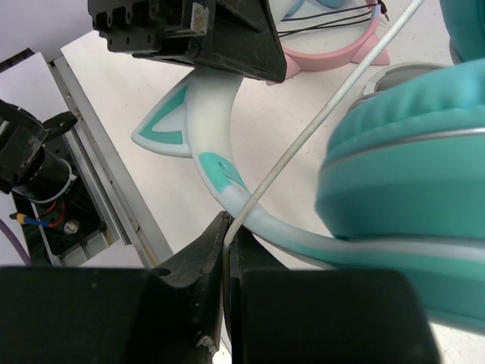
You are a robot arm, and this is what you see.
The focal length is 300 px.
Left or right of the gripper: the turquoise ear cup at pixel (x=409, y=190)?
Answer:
right
